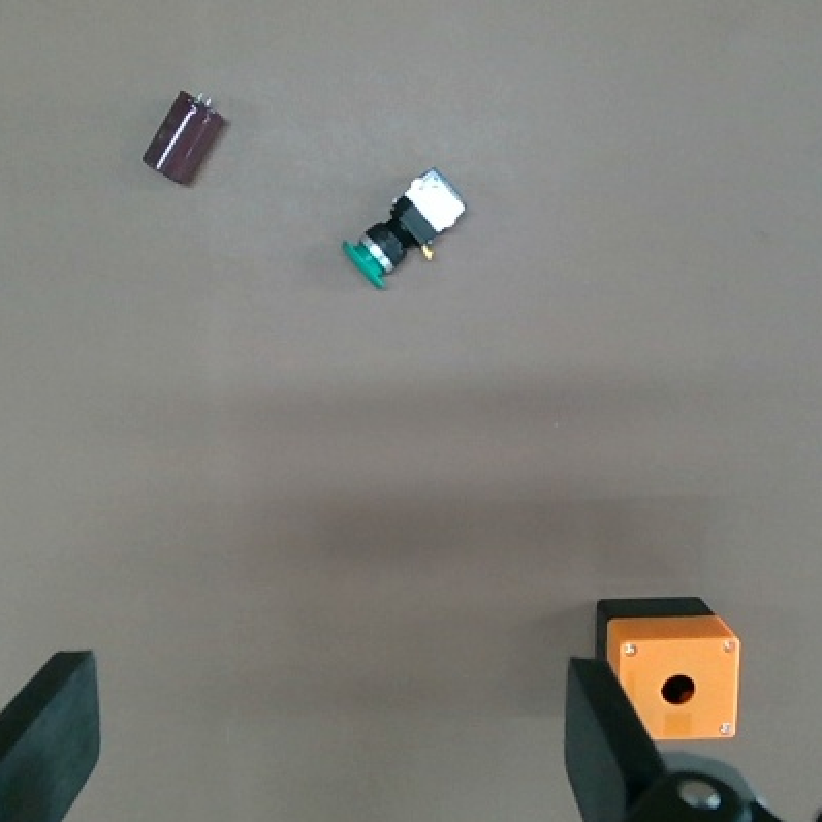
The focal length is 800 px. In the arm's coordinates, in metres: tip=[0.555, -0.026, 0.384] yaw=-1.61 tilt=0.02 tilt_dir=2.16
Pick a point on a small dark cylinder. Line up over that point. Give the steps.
Small dark cylinder: pixel (176, 151)
Spot straight below the gripper: (380, 397)
Offset right in the image ≈ -0.125 m
Offset up in the image ≈ 0.162 m
Image right, in the arm's axes = (cos(yaw), sin(yaw)) = (cos(-1.61), sin(-1.61)) = (-0.039, -0.999)
Image up, in the arm's axes = (-sin(yaw), cos(yaw)) = (0.999, -0.039)
Move = offset right × image right + offset up × image up = -0.125 × (-0.039, -0.999) + 0.162 × (0.999, -0.039) = (0.167, 0.119) m
Target = tip + move = (0.555, -0.026) + (0.167, 0.119) = (0.722, 0.093) m
Length of the move = √(0.167² + 0.119²) = 0.205 m
Lined up already (within 0.02 m)? 0.205 ≥ 0.02, so no
